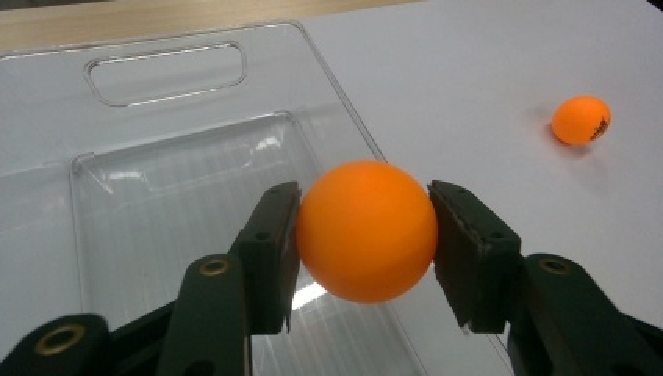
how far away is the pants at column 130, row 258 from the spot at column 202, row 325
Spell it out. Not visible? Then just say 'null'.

null

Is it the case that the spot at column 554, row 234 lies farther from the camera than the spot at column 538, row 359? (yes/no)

Yes

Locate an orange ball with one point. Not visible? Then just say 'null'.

column 365, row 231

